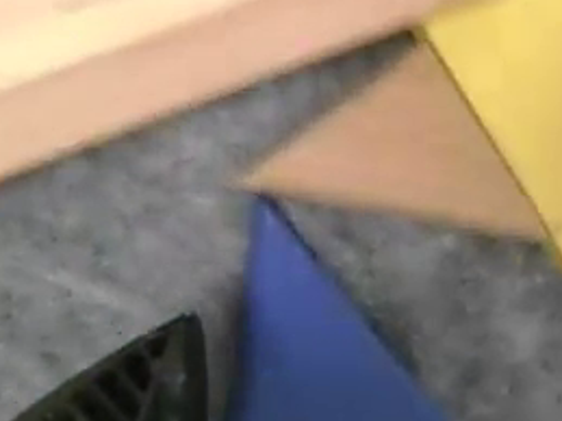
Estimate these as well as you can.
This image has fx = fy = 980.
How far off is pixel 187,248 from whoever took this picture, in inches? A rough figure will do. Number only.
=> 5
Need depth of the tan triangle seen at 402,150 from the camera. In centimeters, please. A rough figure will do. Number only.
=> 13
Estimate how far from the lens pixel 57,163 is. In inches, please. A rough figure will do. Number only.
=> 5
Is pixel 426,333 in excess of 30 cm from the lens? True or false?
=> False.
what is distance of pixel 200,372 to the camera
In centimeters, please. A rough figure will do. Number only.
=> 13
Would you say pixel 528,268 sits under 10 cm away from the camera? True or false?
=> False.
